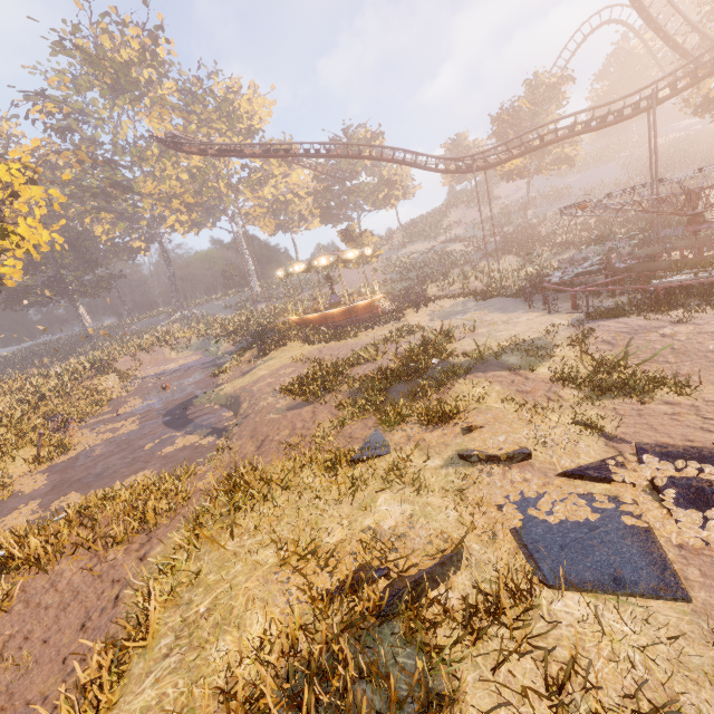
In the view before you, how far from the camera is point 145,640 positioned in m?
3.96

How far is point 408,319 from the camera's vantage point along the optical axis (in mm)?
22219

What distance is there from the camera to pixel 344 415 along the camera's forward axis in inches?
352

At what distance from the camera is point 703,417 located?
6.26 metres

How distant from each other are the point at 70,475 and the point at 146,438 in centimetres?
243

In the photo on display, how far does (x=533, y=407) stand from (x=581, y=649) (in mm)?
4851

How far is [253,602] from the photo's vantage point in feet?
13.1

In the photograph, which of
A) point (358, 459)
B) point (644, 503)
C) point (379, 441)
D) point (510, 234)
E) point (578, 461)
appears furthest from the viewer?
point (510, 234)

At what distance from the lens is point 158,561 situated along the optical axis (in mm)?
5215

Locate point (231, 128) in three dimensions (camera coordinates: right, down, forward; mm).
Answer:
(-18303, -33271, 52062)

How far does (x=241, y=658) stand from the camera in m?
3.45

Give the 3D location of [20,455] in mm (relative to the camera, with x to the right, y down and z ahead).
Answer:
(-13132, 3855, 13938)

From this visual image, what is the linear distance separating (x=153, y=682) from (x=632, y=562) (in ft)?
16.8

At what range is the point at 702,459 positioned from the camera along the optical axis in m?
5.22

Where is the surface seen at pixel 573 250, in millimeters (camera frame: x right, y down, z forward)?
(19374, -9513, 31875)

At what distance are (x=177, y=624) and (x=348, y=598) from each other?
1.89m

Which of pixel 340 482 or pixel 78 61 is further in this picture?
pixel 78 61

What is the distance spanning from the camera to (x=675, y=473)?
16.9 feet

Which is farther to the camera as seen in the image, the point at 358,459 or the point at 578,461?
the point at 358,459

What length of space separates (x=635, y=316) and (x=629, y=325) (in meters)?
0.83

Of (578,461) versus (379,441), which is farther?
(379,441)

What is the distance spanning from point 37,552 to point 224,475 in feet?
10.6

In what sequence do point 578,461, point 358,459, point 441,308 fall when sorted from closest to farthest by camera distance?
point 578,461 → point 358,459 → point 441,308
